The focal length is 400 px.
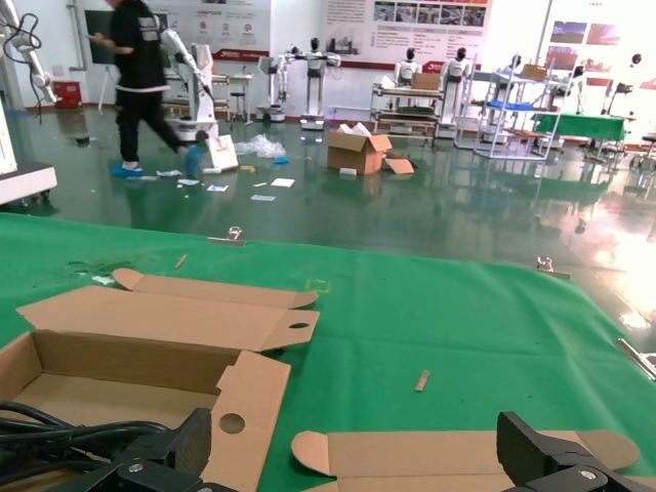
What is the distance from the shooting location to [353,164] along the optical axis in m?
4.114

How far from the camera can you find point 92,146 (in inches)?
170.69

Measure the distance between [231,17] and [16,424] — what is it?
5.984 metres

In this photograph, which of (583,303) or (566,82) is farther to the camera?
(566,82)

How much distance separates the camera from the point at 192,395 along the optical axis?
40.7 centimetres

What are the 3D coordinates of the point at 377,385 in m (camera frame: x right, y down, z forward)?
(0.052, 0.150, 0.439)

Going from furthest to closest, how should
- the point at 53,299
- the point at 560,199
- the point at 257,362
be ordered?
the point at 560,199 > the point at 53,299 > the point at 257,362

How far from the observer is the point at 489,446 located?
0.371 meters

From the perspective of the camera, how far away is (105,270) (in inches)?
24.66

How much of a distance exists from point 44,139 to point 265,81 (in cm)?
280.1

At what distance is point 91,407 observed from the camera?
0.380m

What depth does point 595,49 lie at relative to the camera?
4.889m

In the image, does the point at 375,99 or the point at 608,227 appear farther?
the point at 375,99

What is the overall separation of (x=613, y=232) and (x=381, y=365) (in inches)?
134.01

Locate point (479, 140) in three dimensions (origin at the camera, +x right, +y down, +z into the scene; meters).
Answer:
(1.960, -1.418, 5.263)

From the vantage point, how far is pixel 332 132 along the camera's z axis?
418.1 cm

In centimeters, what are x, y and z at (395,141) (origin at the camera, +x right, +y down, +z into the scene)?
(87.4, -143.6, 540.4)

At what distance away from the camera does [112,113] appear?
18.817 feet

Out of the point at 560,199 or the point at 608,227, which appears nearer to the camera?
the point at 608,227

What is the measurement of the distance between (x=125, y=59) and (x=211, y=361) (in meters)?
3.199

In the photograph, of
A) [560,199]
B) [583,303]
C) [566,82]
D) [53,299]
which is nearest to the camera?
[53,299]

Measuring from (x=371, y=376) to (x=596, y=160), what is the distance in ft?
19.294

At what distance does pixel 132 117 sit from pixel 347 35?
3309 millimetres
